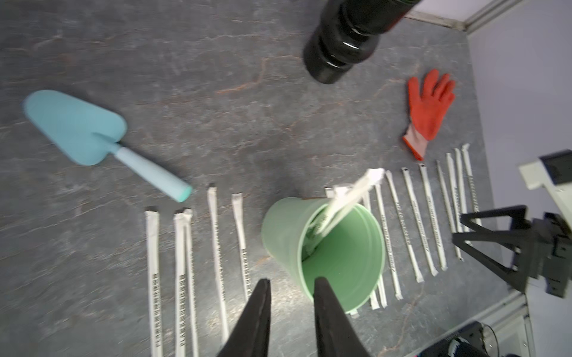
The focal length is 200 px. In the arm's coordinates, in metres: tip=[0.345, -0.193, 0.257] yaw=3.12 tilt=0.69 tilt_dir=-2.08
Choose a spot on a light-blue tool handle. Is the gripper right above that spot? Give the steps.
Light-blue tool handle: at (155, 175)
Spot straight below the gripper: (234, 229)
Error right in the picture ≈ -0.107 m
Error up in the picture ≈ 0.074 m
Picture right, in the arm's axes = (cos(yaw), sin(yaw)) = (cos(3.12), sin(3.12)) = (-1.000, 0.022)
Picture up, in the arm's axes = (-sin(yaw), cos(yaw)) = (-0.022, -1.000)
Move = error right × picture right + error up × picture up = -0.107 × (-1.000, 0.022) + 0.074 × (-0.022, -1.000) = (0.105, -0.076) m
Goal = tip + move = (0.345, -0.193) + (0.105, -0.076) = (0.450, -0.269) m
Length of the move = √(0.105² + (-0.076)²) = 0.130 m
Lined up (within 0.02 m)? 0.130 ≥ 0.02, so no
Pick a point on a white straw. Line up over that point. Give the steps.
White straw: at (152, 216)
Spot straight below the gripper: (234, 229)
Error right in the picture ≈ -0.114 m
Error up in the picture ≈ 0.023 m
Picture right, in the arm's axes = (cos(yaw), sin(yaw)) = (cos(3.12), sin(3.12)) = (-1.000, 0.022)
Picture up, in the arm's axes = (-sin(yaw), cos(yaw)) = (-0.022, -1.000)
Move = error right × picture right + error up × picture up = -0.114 × (-1.000, 0.022) + 0.023 × (-0.022, -1.000) = (0.113, -0.026) m
Goal = tip + move = (0.345, -0.193) + (0.113, -0.026) = (0.458, -0.219) m
Length of the move = √(0.113² + (-0.026)²) = 0.116 m
Lined up already (within 0.02 m)? 0.116 ≥ 0.02, so no
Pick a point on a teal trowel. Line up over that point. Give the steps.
Teal trowel: at (84, 129)
Spot straight below the gripper: (234, 229)
Error right in the picture ≈ -0.193 m
Error up in the picture ≈ 0.129 m
Picture right, in the arm's axes = (cos(yaw), sin(yaw)) = (cos(3.12), sin(3.12)) = (-1.000, 0.022)
Picture up, in the arm's axes = (-sin(yaw), cos(yaw)) = (-0.022, -1.000)
Move = error right × picture right + error up × picture up = -0.193 × (-1.000, 0.022) + 0.129 × (-0.022, -1.000) = (0.190, -0.133) m
Goal = tip + move = (0.345, -0.193) + (0.190, -0.133) = (0.535, -0.326) m
Length of the move = √(0.190² + (-0.133)²) = 0.232 m
Lined up already (within 0.02 m)? 0.232 ≥ 0.02, so no
